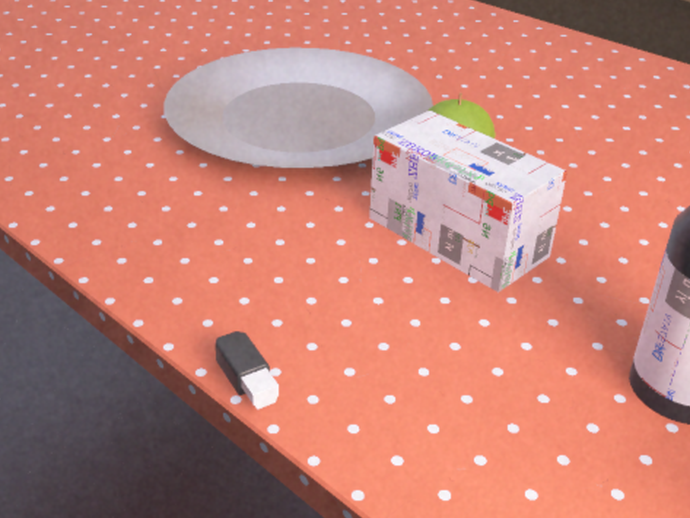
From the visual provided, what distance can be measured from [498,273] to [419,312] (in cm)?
6.4

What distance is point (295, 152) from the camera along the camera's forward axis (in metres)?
0.767

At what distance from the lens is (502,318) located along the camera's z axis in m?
0.596

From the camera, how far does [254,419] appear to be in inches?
20.23

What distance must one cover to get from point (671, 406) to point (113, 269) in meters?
0.391

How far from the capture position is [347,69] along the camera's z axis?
2.941ft

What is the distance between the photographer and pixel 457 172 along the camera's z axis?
1.978 ft

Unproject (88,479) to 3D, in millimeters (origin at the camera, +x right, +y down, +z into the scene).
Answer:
(-391, 334, 1296)

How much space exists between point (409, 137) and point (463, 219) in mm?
79

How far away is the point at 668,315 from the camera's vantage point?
0.495m

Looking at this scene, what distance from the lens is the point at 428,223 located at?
64.2 centimetres

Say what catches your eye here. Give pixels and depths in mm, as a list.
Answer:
- plate [293,105]: 843 mm
- plug [245,368]: 521 mm
- box [466,197]: 602 mm

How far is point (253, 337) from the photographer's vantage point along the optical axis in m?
0.572

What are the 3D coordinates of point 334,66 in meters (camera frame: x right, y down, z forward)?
(-0.011, -0.207, 0.901)
